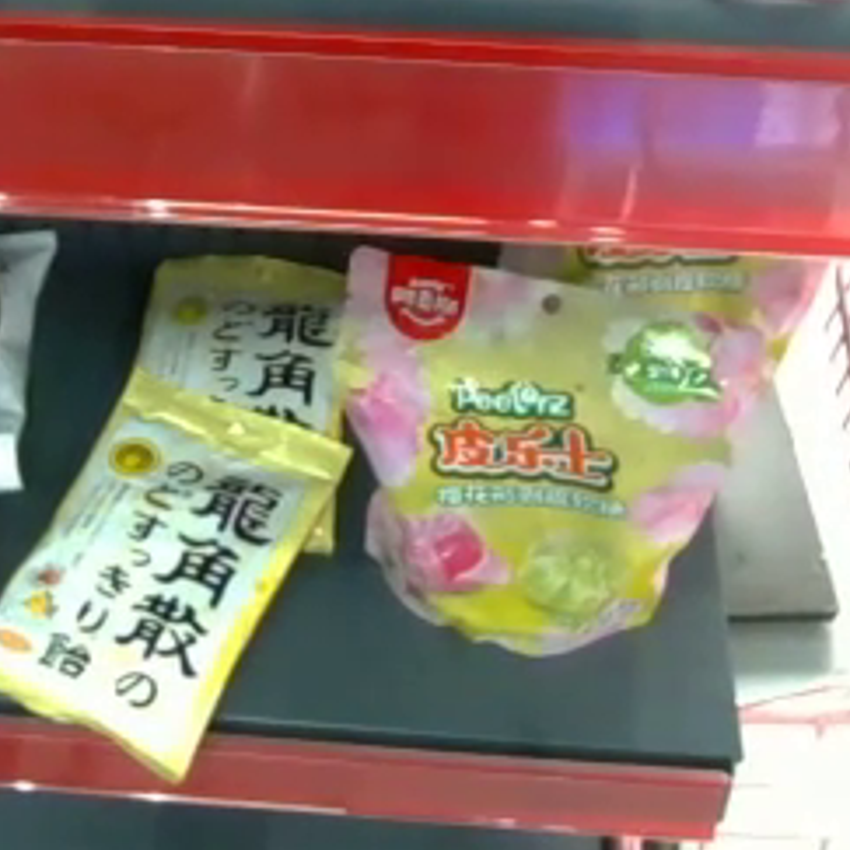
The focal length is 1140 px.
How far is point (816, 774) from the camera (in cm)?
95.2
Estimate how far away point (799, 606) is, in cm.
109.1
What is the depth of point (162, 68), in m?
0.230
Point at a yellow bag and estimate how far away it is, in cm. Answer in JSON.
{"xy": [131, 603], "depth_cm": 56.2}
